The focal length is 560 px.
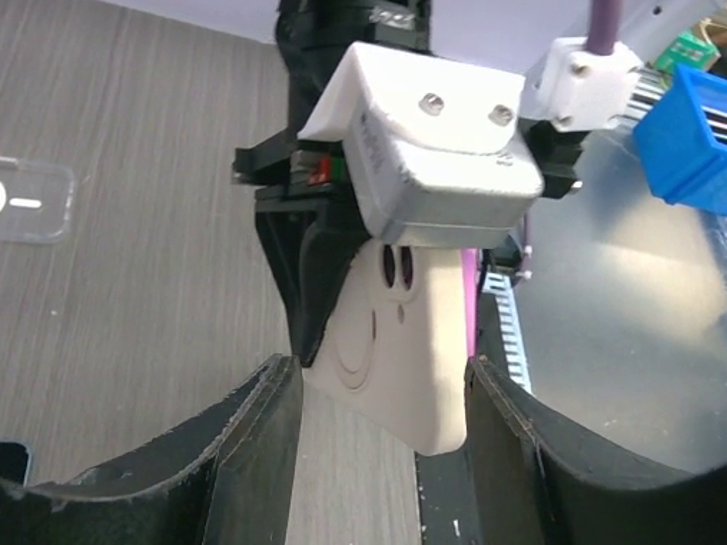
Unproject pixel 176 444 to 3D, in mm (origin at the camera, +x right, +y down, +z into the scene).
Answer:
(-29, 26, 86)

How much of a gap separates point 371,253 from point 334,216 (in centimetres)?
2.4

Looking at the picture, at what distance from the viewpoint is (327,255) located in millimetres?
209

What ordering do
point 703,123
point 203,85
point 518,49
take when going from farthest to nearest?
point 518,49 → point 703,123 → point 203,85

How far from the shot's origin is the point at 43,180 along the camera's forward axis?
493 mm

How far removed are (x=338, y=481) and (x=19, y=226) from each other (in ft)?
1.074

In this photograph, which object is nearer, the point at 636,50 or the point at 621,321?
the point at 636,50

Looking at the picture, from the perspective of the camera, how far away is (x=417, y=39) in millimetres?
209

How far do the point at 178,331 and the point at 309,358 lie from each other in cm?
23.5

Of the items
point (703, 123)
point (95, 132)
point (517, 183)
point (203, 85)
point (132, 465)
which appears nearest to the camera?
point (132, 465)

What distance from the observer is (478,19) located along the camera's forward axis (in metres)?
0.721

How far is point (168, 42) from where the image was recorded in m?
0.625

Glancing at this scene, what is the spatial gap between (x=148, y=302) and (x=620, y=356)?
47.6cm

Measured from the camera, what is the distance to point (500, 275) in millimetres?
599

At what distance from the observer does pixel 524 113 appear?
0.493 ft

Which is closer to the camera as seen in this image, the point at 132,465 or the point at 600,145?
the point at 132,465

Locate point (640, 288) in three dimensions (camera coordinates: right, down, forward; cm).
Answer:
(33.3, 1.9, 65.6)

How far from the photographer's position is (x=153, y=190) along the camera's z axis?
522mm

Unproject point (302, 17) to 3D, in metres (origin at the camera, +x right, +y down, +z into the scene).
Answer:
(-0.022, -0.093, 0.210)

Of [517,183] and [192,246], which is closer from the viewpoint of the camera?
[517,183]

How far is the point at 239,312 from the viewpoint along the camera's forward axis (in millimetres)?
485

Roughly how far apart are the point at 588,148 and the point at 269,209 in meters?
0.653

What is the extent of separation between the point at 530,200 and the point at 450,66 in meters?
0.040
